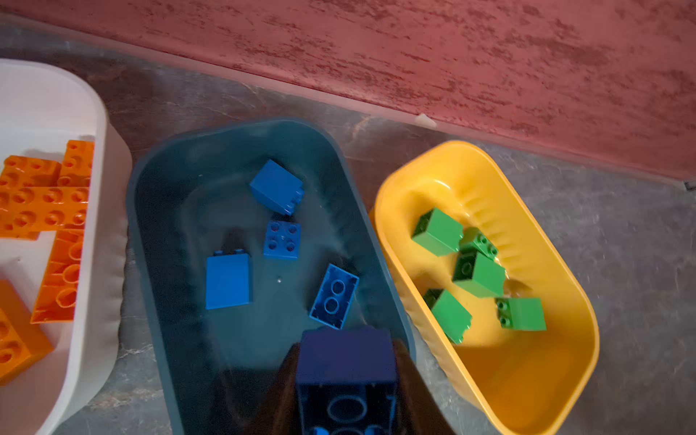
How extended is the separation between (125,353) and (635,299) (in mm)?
624

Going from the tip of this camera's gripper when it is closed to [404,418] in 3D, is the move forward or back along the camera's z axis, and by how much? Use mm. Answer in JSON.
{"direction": "back", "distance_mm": 26}

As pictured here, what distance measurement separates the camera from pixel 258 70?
0.32 m

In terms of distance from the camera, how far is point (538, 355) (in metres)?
0.26

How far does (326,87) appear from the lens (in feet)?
1.09

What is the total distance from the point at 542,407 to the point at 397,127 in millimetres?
310

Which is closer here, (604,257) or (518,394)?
(518,394)

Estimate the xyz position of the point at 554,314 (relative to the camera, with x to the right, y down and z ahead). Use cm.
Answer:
(23.4, 10.4, 27.3)

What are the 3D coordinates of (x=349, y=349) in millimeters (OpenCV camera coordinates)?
(1, 41, 81)

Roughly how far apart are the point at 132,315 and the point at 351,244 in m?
0.19

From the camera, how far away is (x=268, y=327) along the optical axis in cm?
22.6

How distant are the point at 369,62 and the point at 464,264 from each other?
251mm

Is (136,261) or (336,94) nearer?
(136,261)

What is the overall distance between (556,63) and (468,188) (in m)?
0.16

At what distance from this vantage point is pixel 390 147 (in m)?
0.32

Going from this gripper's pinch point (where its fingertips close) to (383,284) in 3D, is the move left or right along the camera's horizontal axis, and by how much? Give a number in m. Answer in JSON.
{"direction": "right", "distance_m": 0.032}

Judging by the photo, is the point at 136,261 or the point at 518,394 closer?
the point at 136,261

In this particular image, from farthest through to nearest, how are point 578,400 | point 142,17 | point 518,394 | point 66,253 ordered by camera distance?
point 578,400 → point 142,17 → point 518,394 → point 66,253

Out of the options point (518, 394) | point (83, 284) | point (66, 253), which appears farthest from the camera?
point (518, 394)

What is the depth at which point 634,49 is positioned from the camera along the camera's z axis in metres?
0.26

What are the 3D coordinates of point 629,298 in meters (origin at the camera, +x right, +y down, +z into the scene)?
(0.412, 0.113, 0.355)

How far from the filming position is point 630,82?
0.29m

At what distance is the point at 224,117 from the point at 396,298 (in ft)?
0.82

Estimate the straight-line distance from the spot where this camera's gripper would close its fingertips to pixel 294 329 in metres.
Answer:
0.15

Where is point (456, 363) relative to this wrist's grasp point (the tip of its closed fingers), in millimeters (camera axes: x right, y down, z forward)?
(90, 59, 101)

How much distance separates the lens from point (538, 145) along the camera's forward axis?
39.2 centimetres

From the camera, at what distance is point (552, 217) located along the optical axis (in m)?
0.36
